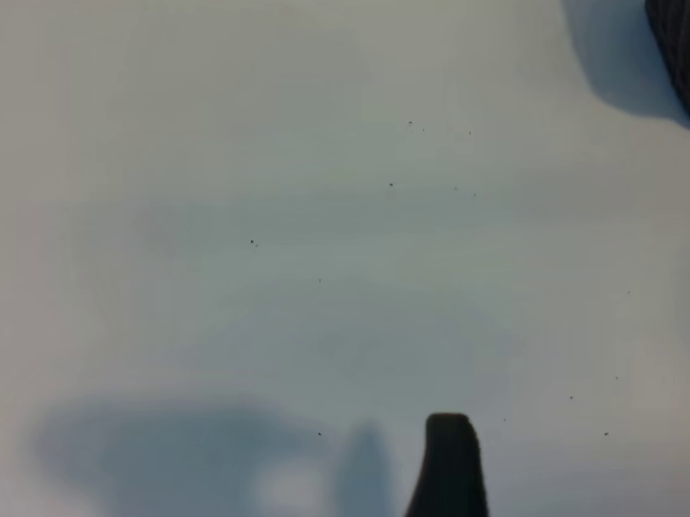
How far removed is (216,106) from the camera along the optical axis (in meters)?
0.337

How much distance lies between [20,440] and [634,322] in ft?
0.886

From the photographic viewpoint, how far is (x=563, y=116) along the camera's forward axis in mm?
324

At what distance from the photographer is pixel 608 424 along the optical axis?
10.33 inches

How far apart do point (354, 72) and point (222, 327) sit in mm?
154

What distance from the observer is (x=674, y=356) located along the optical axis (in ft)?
0.894

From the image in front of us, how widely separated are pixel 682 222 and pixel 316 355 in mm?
184

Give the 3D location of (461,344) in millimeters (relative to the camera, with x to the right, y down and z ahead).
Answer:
(52, 38, 279)

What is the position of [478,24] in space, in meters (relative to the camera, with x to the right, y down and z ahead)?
(0.075, -0.131, 0.350)

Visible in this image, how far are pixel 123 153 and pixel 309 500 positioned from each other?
195 millimetres

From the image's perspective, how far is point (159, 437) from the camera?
0.272 metres

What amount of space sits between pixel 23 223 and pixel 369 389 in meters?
0.188

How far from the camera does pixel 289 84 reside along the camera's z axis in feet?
1.116

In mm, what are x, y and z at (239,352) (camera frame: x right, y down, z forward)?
(-47, 42, 283)

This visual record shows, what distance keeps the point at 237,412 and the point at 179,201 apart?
109mm

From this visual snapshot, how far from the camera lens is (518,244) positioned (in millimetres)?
296

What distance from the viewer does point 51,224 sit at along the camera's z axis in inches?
12.37

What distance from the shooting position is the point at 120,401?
0.914 ft
